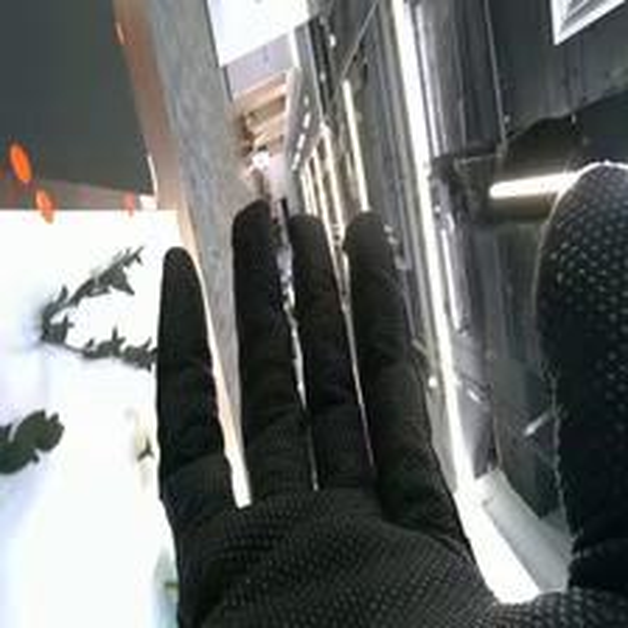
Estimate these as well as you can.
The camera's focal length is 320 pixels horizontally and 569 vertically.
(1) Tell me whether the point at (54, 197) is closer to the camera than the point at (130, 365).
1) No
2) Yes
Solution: 2)
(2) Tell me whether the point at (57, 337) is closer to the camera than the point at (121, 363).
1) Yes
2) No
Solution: 1)
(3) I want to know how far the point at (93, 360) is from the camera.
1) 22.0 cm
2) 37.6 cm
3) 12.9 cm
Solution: 1)
